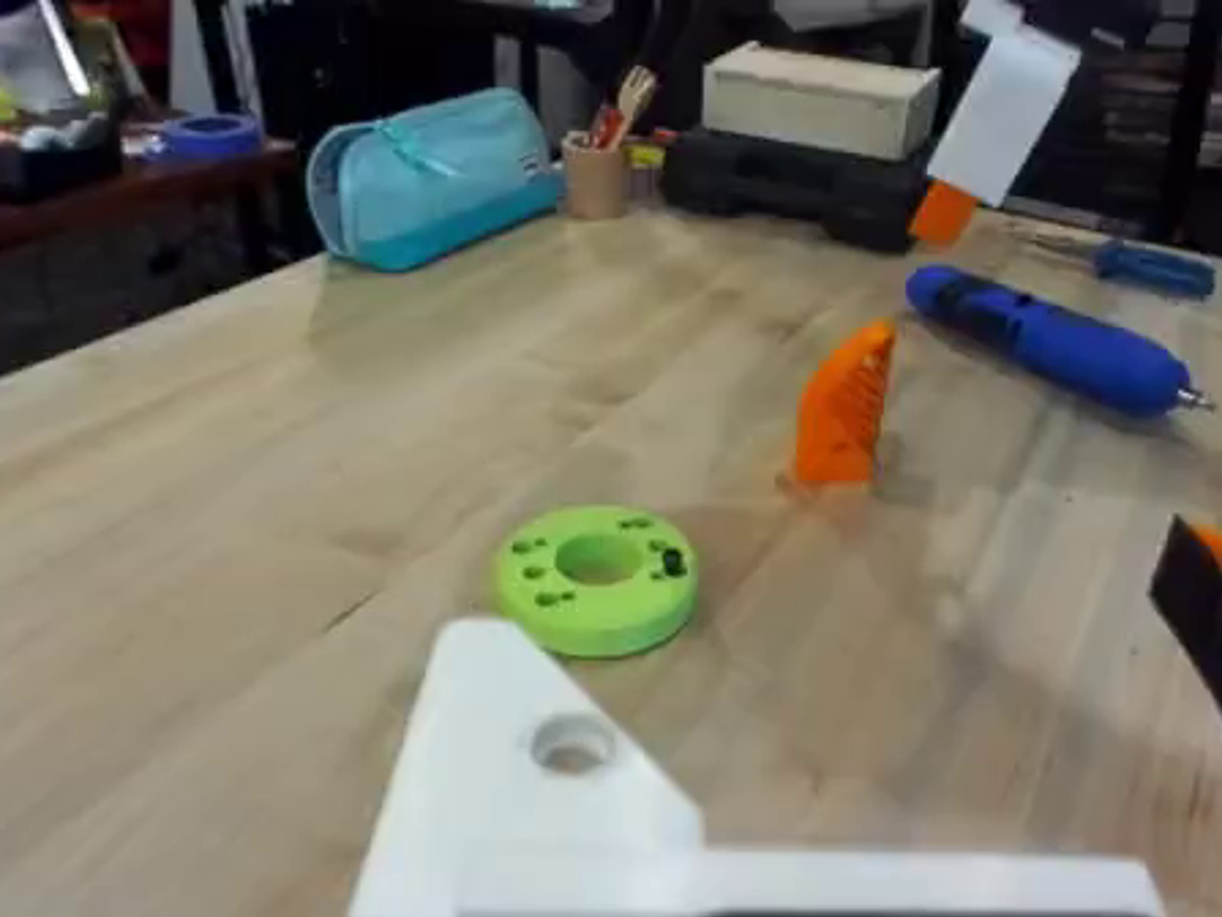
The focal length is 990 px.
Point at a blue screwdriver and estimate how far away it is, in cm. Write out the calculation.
Location: (1076, 350)
Edge pixels: (909, 278), (1213, 408)
Size in pixels = √((1213 - 909)² + (408 - 278)²) = 331 px
True size ≈ 21.7 cm
Depth = focal length × true size / size in pixels = 990 × 21.7 / 331 = 64.9 cm
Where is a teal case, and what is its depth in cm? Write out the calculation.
Location: (432, 176)
Edge pixels: (414, 111), (449, 248)
Size in pixels = √((449 - 414)² + (248 - 111)²) = 141 px
True size ≈ 10.2 cm
Depth = focal length × true size / size in pixels = 990 × 10.2 / 141 = 71.6 cm
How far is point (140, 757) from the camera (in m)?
0.36
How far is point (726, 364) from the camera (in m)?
0.64
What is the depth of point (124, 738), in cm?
36.5
